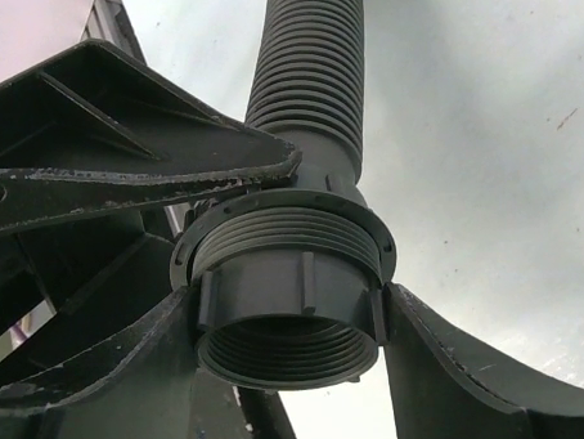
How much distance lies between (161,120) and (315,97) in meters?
0.058

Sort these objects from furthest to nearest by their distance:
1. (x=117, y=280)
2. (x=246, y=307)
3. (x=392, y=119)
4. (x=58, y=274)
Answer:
(x=392, y=119) > (x=117, y=280) > (x=58, y=274) > (x=246, y=307)

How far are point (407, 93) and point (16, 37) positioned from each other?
0.556m

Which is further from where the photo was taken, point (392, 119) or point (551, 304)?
point (392, 119)

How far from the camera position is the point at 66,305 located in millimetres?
192

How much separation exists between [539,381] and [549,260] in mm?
150

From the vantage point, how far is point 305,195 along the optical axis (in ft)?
0.478

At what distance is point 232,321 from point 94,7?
0.609m

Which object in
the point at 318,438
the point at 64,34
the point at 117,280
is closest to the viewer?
the point at 117,280

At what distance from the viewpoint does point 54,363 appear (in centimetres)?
18.0

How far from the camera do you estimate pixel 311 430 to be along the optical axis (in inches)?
12.22

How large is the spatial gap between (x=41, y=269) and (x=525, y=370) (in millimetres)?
159

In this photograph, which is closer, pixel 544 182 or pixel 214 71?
pixel 544 182

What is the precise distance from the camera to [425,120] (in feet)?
0.844

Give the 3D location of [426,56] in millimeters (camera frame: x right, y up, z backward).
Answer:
(69, 84, -258)

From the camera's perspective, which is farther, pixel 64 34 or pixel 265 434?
pixel 64 34

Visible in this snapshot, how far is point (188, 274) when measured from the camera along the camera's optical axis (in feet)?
0.538

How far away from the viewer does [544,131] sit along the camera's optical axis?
211 millimetres

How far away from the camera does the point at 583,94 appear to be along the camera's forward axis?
201 millimetres

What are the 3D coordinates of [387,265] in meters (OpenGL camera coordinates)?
(0.031, -0.015, -0.165)

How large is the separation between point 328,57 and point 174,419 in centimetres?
14.4

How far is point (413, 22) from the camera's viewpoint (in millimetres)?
264

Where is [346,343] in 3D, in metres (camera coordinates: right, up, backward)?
(0.017, -0.038, -0.157)
